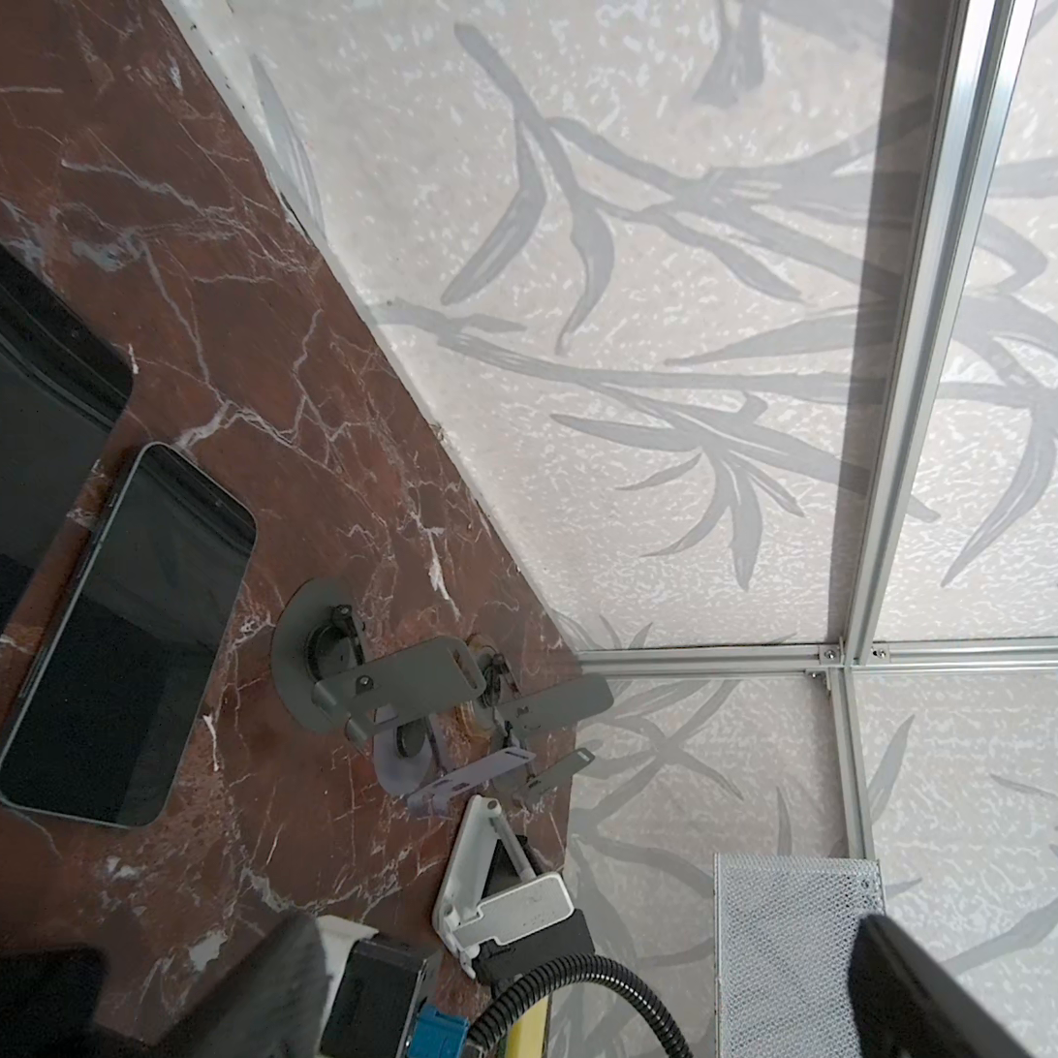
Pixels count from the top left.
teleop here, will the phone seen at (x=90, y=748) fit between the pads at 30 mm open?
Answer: no
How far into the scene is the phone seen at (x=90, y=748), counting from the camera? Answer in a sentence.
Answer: The phone seen at (x=90, y=748) is at a depth of 0.26 m.
